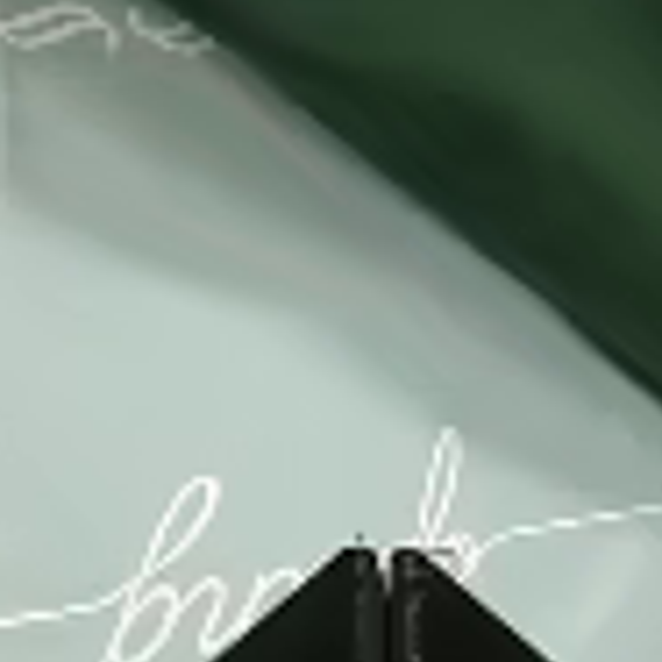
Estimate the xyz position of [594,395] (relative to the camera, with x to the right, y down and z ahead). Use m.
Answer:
(0.064, 0.016, 0.414)

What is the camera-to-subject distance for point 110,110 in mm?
345

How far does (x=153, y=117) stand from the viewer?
1.149ft

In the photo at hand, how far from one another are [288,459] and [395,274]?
4.9 centimetres

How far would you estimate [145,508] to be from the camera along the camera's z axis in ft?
1.140

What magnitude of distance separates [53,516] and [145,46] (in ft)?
0.316

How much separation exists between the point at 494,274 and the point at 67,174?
10.9 centimetres

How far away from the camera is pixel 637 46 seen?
1.381 ft

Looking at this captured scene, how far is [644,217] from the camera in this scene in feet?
1.363

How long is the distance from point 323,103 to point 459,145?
3.5cm

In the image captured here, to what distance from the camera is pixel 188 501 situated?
0.353m

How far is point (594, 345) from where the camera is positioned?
0.414 m

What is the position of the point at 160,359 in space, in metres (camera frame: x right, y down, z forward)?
(-0.035, 0.006, 0.350)

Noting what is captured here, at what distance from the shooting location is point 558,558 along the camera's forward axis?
0.406 metres

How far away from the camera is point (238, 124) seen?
1.185 ft

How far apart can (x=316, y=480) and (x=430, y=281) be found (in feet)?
0.176

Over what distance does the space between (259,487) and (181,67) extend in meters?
0.089

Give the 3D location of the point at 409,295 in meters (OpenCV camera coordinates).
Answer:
(0.018, -0.008, 0.384)
